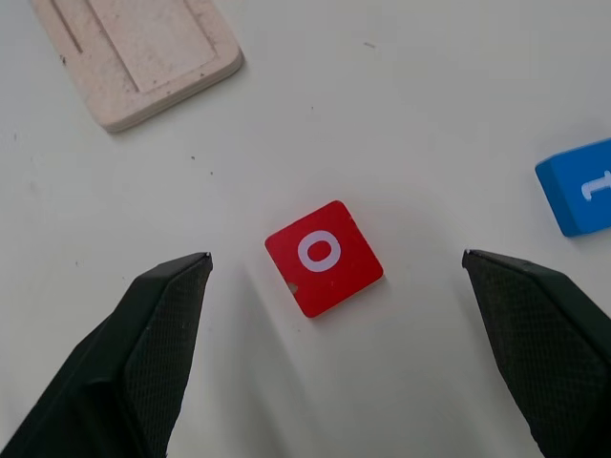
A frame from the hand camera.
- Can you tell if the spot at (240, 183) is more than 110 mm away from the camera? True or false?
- true
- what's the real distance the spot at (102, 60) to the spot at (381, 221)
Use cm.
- About 12.7 cm apart.
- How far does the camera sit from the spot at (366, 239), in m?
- The spot at (366, 239) sits about 0.139 m away.
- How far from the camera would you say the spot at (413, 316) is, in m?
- The spot at (413, 316) sits about 0.136 m away.
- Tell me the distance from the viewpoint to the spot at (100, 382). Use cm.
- The spot at (100, 382) sits about 5.5 cm away.
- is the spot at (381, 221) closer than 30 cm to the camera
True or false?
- true
